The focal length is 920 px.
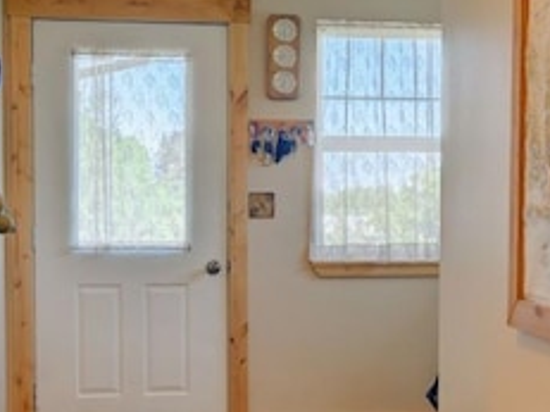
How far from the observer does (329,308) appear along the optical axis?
15.0ft

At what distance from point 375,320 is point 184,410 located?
105 cm

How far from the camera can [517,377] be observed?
9.07 feet

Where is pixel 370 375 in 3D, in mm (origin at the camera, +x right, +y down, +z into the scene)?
(486, 859, 4607)

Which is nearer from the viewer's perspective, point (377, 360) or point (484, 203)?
point (484, 203)

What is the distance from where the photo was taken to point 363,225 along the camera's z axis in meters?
4.57

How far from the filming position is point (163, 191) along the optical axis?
14.6 feet

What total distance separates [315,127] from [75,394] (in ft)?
5.75

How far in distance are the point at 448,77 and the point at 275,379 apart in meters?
1.88

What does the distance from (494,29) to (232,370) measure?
225 centimetres

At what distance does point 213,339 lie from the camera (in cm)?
452

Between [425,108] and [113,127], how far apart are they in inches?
60.5

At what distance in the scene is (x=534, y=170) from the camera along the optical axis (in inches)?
102

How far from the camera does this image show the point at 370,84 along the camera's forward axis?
4.56 m

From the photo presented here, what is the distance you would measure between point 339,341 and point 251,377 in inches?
18.7

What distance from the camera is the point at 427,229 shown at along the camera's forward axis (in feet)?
15.1

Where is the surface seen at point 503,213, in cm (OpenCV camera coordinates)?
(73, 2, 290)

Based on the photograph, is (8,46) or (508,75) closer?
(508,75)

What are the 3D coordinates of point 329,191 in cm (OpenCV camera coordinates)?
(27, -7, 454)

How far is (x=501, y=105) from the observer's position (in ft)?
9.59

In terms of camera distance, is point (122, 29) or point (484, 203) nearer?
point (484, 203)
